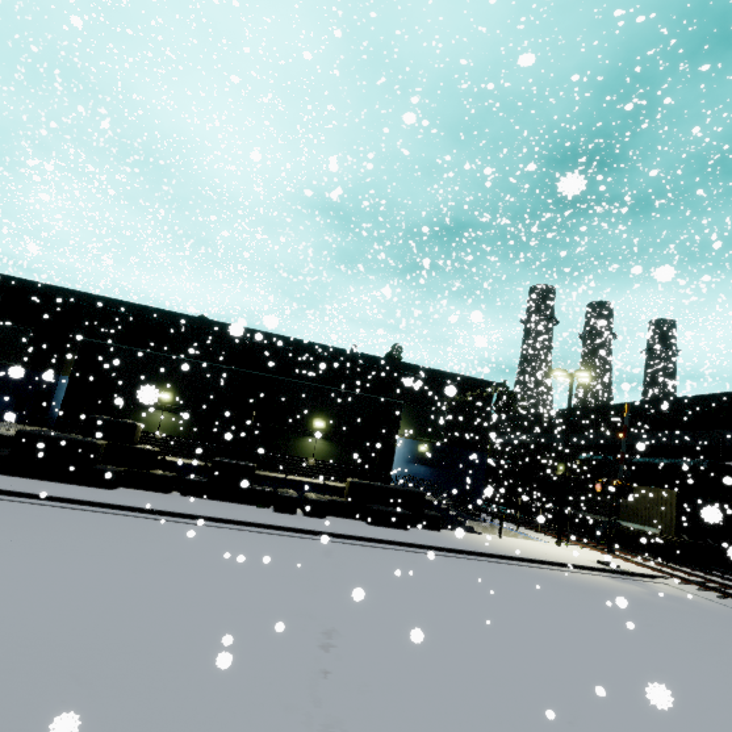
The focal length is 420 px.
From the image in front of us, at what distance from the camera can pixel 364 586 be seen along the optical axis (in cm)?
1086

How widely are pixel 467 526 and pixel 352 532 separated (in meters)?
8.35

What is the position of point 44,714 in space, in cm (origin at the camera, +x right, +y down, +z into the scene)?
(-353, 384, 450)

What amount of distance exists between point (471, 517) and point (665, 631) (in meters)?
18.0

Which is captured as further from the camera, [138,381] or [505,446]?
[505,446]

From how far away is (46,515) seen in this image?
12565 mm

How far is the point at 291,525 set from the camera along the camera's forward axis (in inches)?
628

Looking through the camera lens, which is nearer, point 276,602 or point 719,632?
point 276,602

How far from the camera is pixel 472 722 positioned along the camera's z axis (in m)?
5.66

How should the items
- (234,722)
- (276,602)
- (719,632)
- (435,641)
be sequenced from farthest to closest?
(719,632) → (276,602) → (435,641) → (234,722)

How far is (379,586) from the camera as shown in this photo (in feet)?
36.3

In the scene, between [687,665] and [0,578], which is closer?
[0,578]

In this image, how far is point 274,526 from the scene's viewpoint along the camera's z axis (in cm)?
1557

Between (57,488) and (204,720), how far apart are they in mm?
14525

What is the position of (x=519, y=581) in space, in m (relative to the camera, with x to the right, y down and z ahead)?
(5.32, 7.52, 14.33)

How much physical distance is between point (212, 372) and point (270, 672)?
18048 mm

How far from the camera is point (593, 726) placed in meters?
6.06

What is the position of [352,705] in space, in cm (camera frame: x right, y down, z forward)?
(-18, 465, 560)

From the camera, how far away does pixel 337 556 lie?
1354cm

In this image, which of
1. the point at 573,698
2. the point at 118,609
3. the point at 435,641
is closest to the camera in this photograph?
the point at 573,698

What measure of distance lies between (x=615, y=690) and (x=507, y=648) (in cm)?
189

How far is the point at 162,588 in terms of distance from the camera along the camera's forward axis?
8539 mm

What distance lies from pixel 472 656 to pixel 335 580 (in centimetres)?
431
